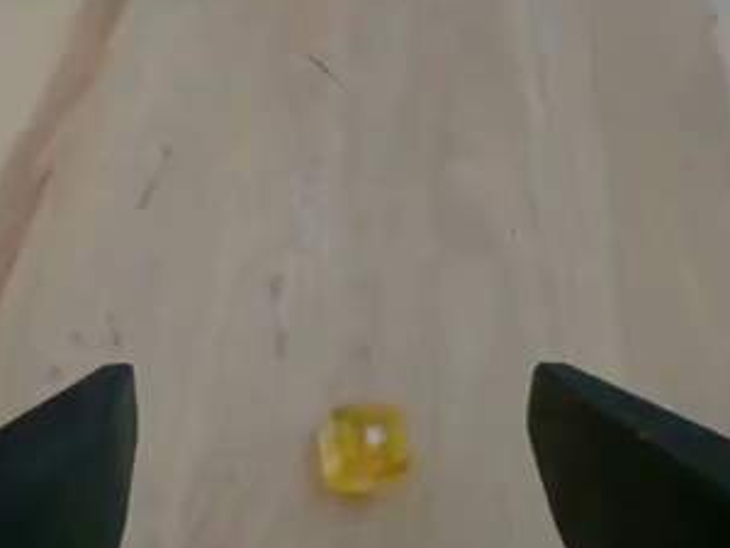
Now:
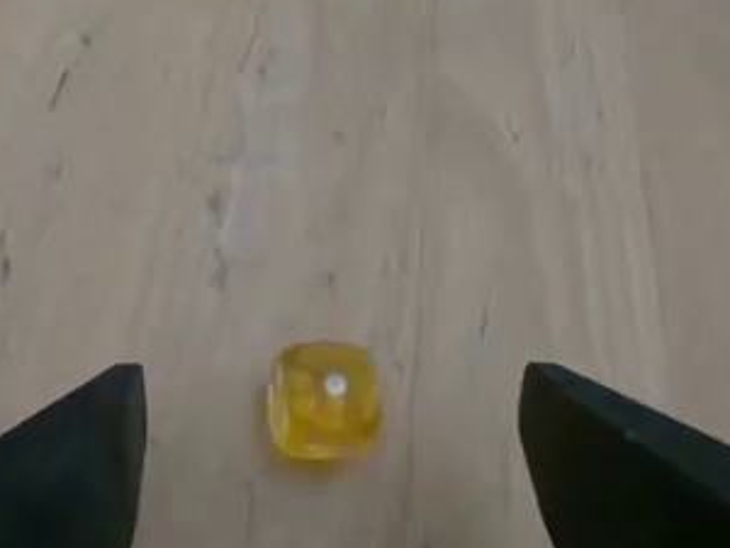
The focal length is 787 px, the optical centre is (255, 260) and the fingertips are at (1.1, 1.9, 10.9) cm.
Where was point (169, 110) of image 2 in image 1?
[234, 210]
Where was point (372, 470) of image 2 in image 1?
[403, 500]
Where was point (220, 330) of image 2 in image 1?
[281, 390]
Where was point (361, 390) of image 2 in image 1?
[394, 438]
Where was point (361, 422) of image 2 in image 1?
[394, 463]
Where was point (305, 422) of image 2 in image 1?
[351, 463]
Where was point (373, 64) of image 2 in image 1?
[397, 169]
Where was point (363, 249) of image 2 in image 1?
[392, 324]
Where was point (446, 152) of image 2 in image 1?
[457, 244]
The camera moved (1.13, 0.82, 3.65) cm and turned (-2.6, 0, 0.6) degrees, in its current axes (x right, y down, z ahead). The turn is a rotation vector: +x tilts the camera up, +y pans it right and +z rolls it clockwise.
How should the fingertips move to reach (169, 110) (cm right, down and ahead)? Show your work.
Same point in image 1: (234, 210)
Lens distortion: small
Corrected for the turn = (234, 210) rotated by (2.6, 0, -0.6) degrees = (233, 174)
Shift in x = 233 − 169 = 64 px
Pixels from centre = 233 − 255 = -22 px
Depth = (focal length × move right − pixels from centre × move ahead) / shift = (787 × 1.13 − (-22) × 3.65) / 64 = (889.31 − (-80.3)) / 64 = 969.61 / 64 = 15.2 cm
Right of the camera = (x − centre x) × depth / focal length = (169 − 255) × 15.2 / 787 = -1.7 cm
Down from the camera = (y − centre y) × depth / focal length = (110 − 260) × 15.2 / 787 = -2.9 cm
Offset = (right, down, depth) − fingertips = (-1.7, -2.9, 15.2) − (1.1, 1.9, 10.9) = (-2.8, -4.8, 4.3) cm
If I closed now, would that point be between the fingertips? no
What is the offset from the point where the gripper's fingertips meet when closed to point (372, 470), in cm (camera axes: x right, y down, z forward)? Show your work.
Same point in image 1: (403, 500)
Lens distortion: small
Corrected for the turn = (403, 500) rotated by (2.6, 0, -0.6) degrees = (403, 460)
Shift in x = 403 − 372 = 31 px
Pixels from centre = 403 − 255 = 148 px
Depth = (focal length × move right − pixels from centre × move ahead) / shift = (787 × 1.13 − 148 × 3.65) / 31 = (889.31 − 540.2) / 31 = 349.11 / 31 = 11.3 cm
Right of the camera = (x − centre x) × depth / focal length = (372 − 255) × 11.3 / 787 = 1.7 cm
Down from the camera = (y − centre y) × depth / focal length = (470 − 260) × 11.3 / 787 = 3.0 cm
Offset = (right, down, depth) − fingertips = (1.7, 3.0, 11.3) − (1.1, 1.9, 10.9) = (0.6, 1.1, 0.4) cm
If I closed now, would that point be between the fingertips? maybe
